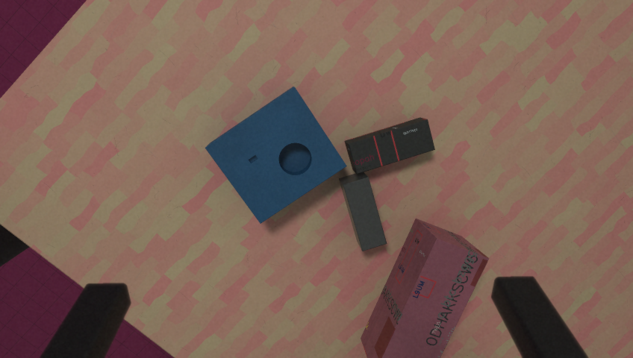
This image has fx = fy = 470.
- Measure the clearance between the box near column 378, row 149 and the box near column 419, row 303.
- 7 cm
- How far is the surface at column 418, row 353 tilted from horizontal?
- 0°
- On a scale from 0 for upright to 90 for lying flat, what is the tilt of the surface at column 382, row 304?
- 0°
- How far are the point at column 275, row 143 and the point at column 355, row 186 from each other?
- 8 cm
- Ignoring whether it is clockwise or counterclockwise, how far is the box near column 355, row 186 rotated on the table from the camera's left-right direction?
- 74°
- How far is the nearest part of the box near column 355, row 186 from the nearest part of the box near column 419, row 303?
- 3 cm
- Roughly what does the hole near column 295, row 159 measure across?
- 3 cm
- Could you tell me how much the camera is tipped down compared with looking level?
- 77°
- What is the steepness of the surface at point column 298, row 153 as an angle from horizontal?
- 0°
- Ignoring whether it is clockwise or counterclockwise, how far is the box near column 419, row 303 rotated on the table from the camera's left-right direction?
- 67°
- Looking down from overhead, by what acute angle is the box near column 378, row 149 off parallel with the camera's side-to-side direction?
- 17°
